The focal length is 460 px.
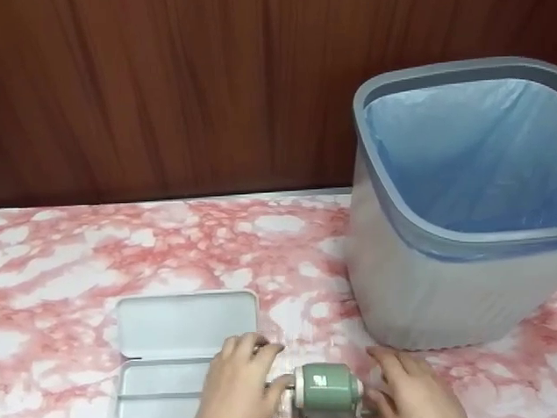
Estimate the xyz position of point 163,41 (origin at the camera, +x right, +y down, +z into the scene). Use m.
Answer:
(-0.162, -0.236, 0.646)

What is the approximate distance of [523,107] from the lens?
1.977ft

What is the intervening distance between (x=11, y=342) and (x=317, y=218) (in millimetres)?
540

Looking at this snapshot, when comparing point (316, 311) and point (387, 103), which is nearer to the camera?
point (387, 103)

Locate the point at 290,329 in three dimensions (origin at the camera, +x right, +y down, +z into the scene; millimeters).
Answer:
(18, 176, 681)

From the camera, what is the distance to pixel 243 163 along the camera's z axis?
2.734ft

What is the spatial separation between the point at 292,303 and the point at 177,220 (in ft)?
0.845

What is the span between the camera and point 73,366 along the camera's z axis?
2.074ft

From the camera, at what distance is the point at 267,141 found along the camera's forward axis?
802 mm

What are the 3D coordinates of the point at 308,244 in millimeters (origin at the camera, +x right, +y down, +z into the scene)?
(47, 60, 782)

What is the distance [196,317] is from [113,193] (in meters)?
0.358

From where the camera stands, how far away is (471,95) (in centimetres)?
58.7

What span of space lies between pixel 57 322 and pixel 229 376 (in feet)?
1.137

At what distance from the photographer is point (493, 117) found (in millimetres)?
610

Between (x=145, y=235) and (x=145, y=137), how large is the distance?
0.169 meters

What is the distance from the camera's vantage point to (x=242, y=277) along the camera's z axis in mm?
739

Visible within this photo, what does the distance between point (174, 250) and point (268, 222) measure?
0.170m

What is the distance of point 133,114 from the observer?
0.729m

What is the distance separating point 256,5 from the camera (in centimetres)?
62.6
